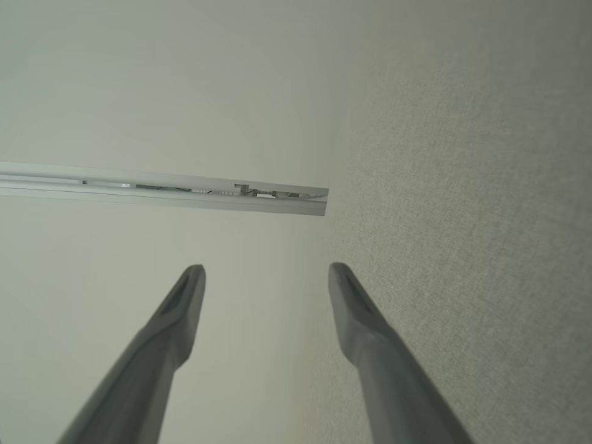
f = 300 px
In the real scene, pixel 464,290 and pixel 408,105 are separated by 144 mm, point to point.
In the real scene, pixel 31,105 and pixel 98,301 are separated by 468 mm, point to point.
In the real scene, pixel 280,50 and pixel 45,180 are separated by 586 mm, point to point.
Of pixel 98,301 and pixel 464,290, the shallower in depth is pixel 464,290.
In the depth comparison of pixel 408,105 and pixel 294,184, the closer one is pixel 408,105.
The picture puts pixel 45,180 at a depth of 626 mm.
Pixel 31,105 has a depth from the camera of 586 mm.
